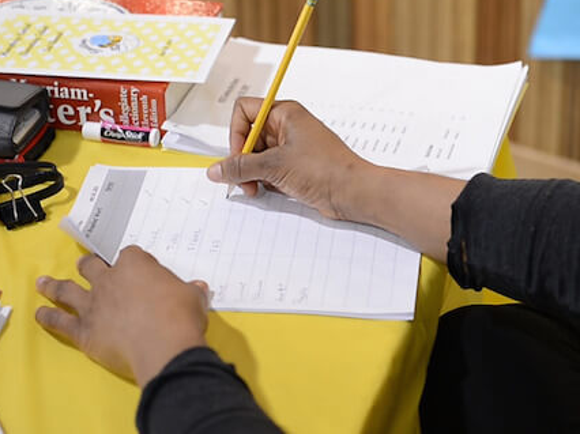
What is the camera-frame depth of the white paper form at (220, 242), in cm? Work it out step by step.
Edge pixels: (76, 195), (414, 312)
Physical span across the view ≈ 32.7 cm
Span in pixels = √((414 - 76)² + (312 - 195)²) = 358 px
Focal length ≈ 890 px
Distance from the camera = focal length · physical span / span in pixels = 890 · 32.7 / 358 = 81.3 cm
